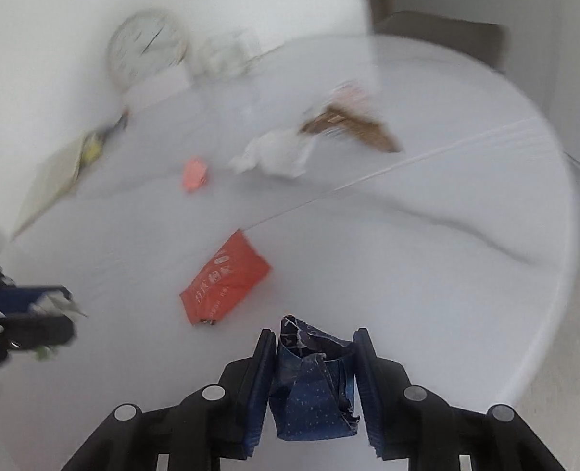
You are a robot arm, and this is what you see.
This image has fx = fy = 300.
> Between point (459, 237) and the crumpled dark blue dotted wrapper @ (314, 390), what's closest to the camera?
crumpled dark blue dotted wrapper @ (314, 390)
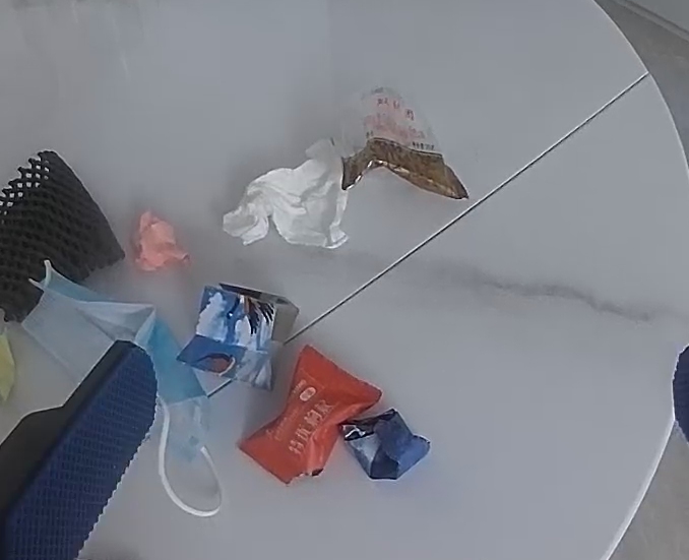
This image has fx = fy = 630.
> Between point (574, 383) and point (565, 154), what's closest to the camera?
point (574, 383)
